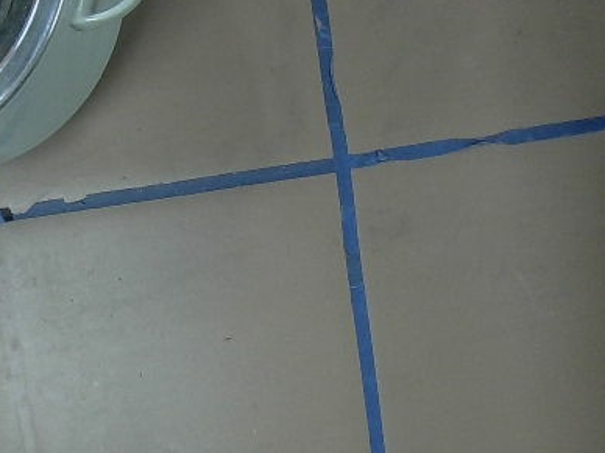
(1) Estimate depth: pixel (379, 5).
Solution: approx. 474 mm
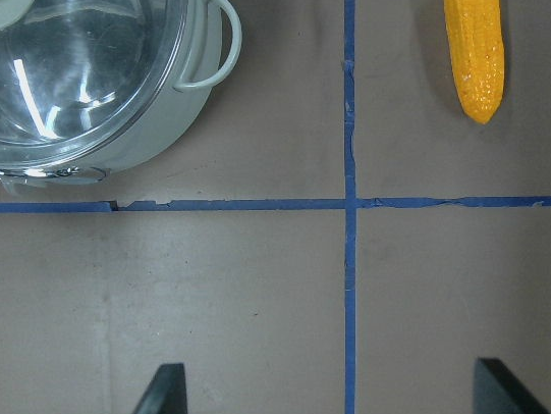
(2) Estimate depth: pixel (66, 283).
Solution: approx. 482 mm
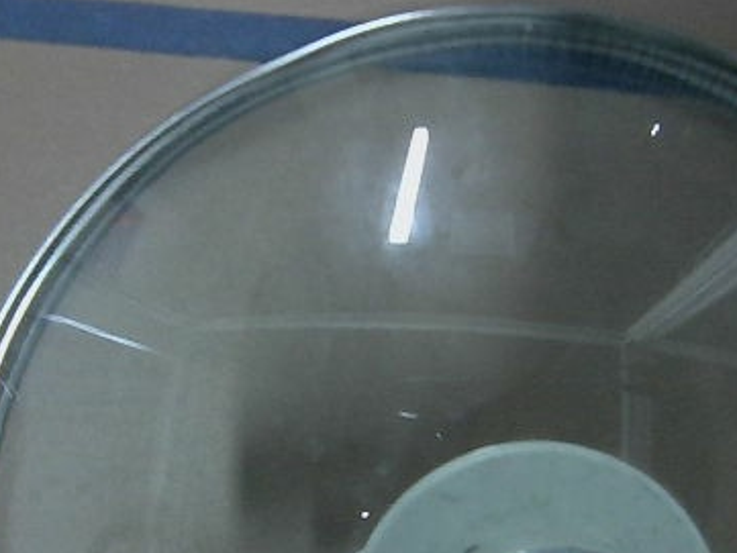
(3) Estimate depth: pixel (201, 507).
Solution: approx. 212 mm
